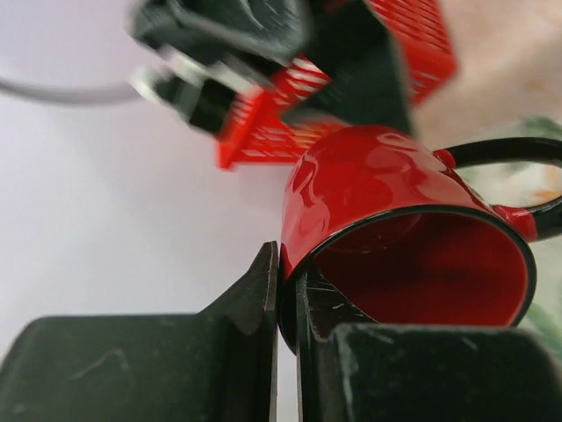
Q1. What is the depth value of the point at (328, 82)? (Unit: centimetres)
A1. ~24.1 centimetres.

Q2. What's the depth to the point at (475, 25)? (Unit: centimetres)
A2. ~41.1 centimetres.

Q3. How far back from the lens is the point at (254, 98)? (Unit: centimetres)
A3. ~38.8 centimetres.

Q4. Let me know the depth of the point at (515, 61). (Unit: centimetres)
A4. ~36.0 centimetres.

Q5. Pick the nearer of the point at (423, 258) and the point at (219, 76).
A5. The point at (423, 258).

Q6. Camera-to-point at (342, 198) range? (Unit: centimetres)
A6. ~11.2 centimetres.

Q7. Roughly how far is the point at (423, 258) from the point at (219, 76) in the actual scene? (Unit: centimetres)
A7. ~17.7 centimetres.

